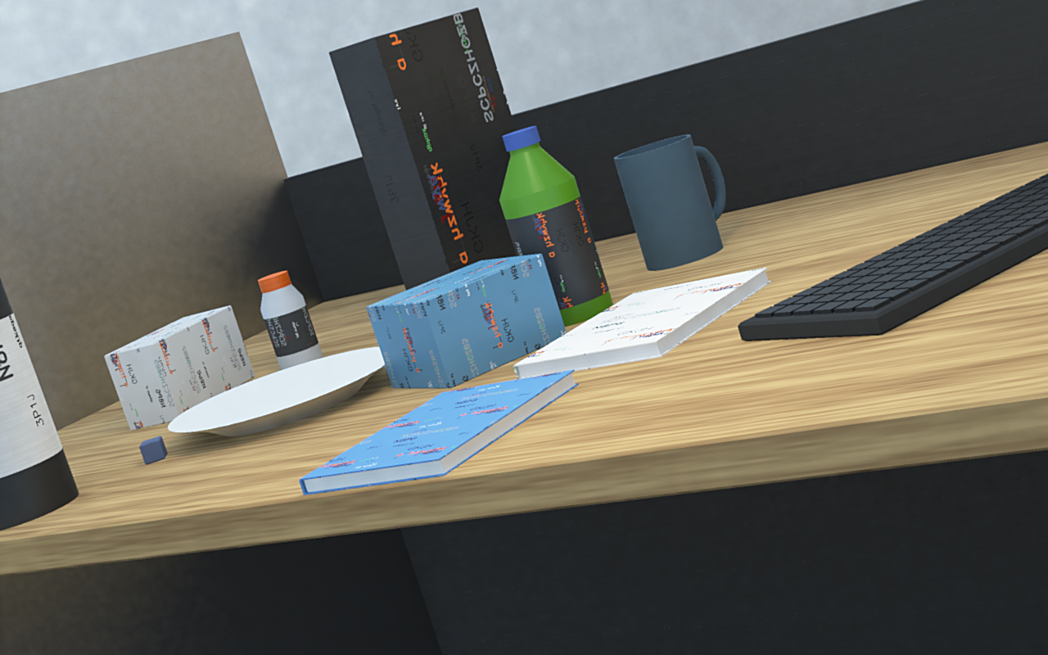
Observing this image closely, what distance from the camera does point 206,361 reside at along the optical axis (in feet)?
5.482

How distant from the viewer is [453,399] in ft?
4.139

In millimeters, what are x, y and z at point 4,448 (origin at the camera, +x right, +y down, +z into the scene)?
(-403, 94, 1355)

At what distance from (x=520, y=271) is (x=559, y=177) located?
106 millimetres

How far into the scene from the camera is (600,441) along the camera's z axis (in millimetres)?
1056

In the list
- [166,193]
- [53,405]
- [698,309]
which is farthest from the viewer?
[166,193]

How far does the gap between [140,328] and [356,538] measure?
408 mm

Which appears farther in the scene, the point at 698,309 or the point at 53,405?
the point at 53,405

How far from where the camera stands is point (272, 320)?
1.699 meters

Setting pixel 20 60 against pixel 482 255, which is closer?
pixel 482 255

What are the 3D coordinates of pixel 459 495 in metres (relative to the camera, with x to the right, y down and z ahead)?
(-0.040, 0.105, 1.088)

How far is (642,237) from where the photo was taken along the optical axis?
161.4 centimetres

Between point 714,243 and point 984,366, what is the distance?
2.172 ft

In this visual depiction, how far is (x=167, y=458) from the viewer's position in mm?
1449

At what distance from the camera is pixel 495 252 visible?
1705 mm

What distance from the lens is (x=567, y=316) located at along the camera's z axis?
1.472 meters

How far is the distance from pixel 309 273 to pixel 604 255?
48.6cm

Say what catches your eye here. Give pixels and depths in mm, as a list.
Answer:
- mug (672, 201): 1588 mm
- book (439, 434): 1161 mm
